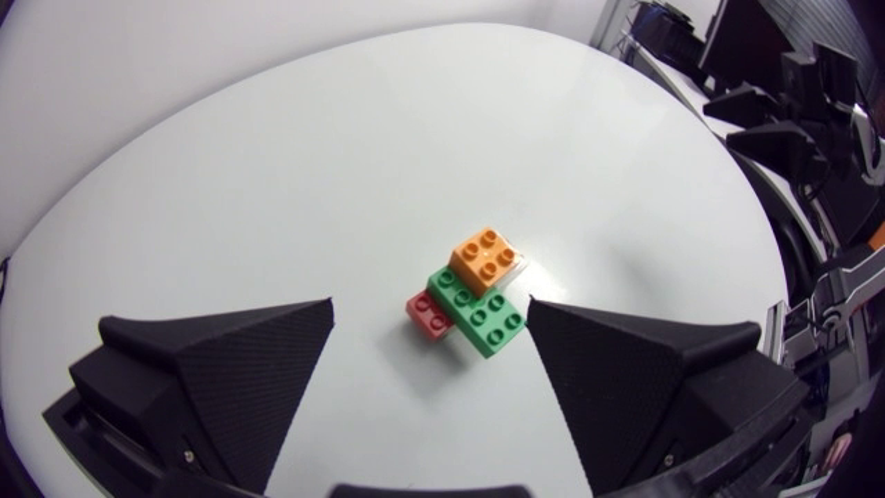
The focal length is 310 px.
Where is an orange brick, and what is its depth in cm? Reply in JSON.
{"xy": [484, 256], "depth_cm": 18.7}
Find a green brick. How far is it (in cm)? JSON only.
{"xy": [487, 318], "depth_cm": 18.1}
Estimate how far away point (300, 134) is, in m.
0.339
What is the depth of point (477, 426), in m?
0.192
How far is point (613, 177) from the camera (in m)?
0.368
